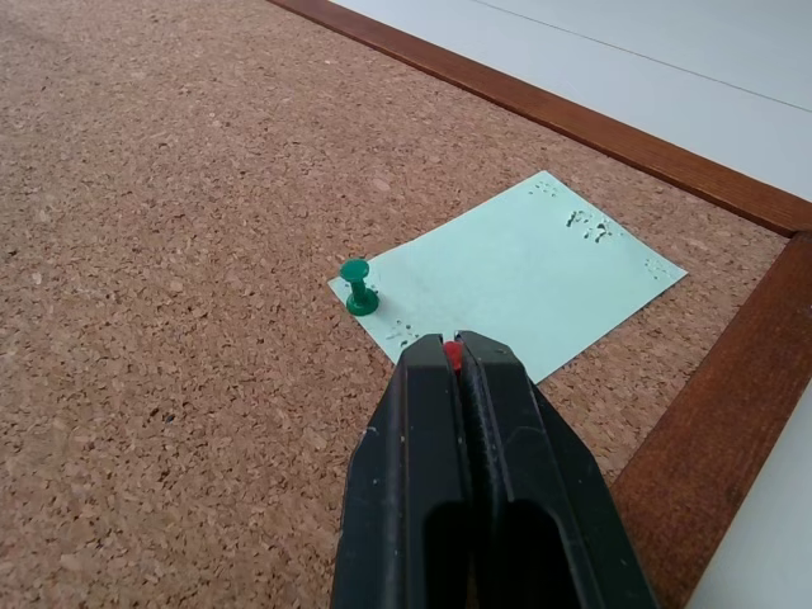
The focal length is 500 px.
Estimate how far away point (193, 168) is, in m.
0.152
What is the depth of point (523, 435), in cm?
6.6
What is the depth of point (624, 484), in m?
0.090
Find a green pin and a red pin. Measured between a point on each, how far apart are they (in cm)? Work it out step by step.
Green pin: pixel (359, 286), depth ≈ 11.2 cm
Red pin: pixel (449, 350), depth ≈ 9.2 cm
Gap across the image ≈ 2.2 cm
Depth gap = 11.2 − 9.2 = 2.0 cm
Distance = √(gap across the image² + depth gap²) = √(2.2² + 2.0²) = 3.0 cm
